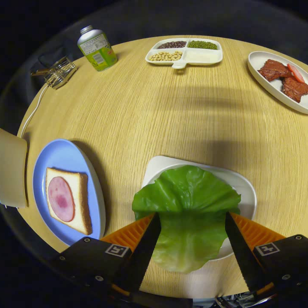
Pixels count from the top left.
The white tray located at 245,190 is how far from the camera?
13.4 cm

How far does the camera sit from the spot at pixel 200,187?
13.5 cm

Give me the depth of the spot at pixel 185,199.
13.7 cm

Camera distance of the spot at pixel 225,161?
15.8 cm

What depth does the camera see the spot at pixel 279,111 at?
14.3 cm

What depth does the camera see the spot at pixel 133,244 at?
8.3 cm

depth of the spot at pixel 245,202
13.1 cm

